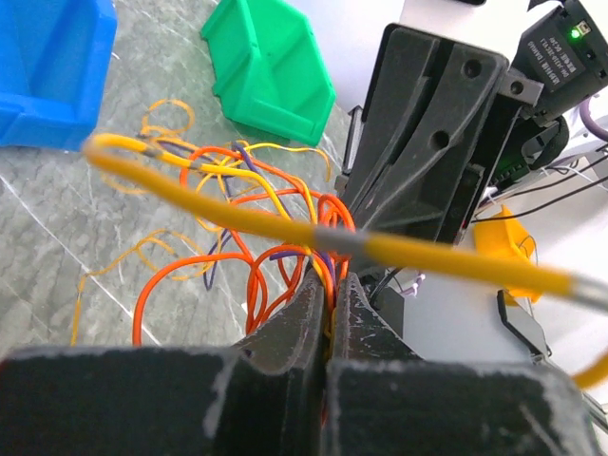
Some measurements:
- gap fingertips the blue bin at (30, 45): 0.312 m.
